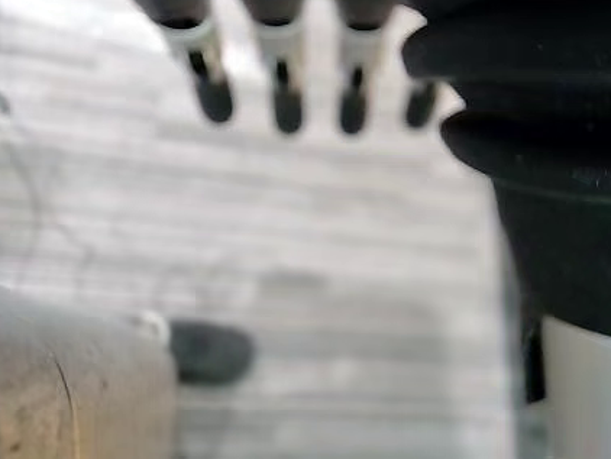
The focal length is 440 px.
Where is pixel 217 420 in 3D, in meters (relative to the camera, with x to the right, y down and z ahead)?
(-0.090, 0.197, 0.457)

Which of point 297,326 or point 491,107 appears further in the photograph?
point 297,326

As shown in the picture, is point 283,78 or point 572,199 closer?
point 572,199

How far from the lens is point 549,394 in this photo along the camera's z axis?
7.7 centimetres

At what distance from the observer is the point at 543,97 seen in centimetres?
5.4

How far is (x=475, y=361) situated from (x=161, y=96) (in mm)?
517

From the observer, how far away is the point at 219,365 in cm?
47.5

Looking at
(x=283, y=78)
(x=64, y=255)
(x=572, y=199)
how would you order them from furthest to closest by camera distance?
(x=64, y=255) → (x=283, y=78) → (x=572, y=199)

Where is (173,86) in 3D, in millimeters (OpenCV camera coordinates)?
(-175, -189, 570)

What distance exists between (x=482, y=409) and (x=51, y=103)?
0.63 m

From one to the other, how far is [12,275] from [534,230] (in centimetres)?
51.8

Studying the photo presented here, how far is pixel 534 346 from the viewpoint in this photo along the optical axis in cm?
7.7

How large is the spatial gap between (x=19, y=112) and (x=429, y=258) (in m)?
0.53

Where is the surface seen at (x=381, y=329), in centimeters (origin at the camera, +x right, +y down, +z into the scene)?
(9.1, 11.9, 52.8)

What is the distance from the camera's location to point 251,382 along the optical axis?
1.562ft

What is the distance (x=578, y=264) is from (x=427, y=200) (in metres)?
0.56

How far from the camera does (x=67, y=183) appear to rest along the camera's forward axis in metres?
0.50

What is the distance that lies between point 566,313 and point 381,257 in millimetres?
496

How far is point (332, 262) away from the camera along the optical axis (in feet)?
1.78

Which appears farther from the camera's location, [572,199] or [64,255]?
[64,255]

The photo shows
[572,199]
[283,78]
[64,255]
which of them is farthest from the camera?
[64,255]

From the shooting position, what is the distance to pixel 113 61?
1.845ft

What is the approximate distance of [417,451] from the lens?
0.49 m
